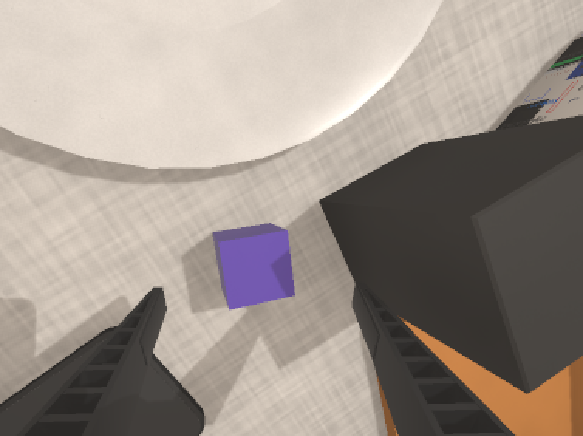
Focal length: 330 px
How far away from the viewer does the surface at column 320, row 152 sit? 16.4 centimeters
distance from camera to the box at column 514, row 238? 8.4 centimeters
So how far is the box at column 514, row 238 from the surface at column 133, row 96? 13.2 centimeters
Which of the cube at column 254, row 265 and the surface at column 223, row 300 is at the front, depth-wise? the cube at column 254, row 265
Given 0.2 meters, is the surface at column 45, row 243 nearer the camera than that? yes
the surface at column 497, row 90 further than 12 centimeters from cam yes
